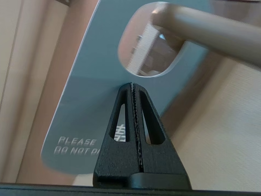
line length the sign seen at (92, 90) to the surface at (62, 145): 0.048 meters
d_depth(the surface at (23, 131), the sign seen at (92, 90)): 0.413 meters
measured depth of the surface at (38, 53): 0.429 meters
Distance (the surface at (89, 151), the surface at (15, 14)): 0.365 meters
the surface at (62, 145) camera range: 0.125 meters
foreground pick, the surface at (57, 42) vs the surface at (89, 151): The surface at (89, 151)
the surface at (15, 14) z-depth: 0.345 meters
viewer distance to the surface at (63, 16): 0.442 meters
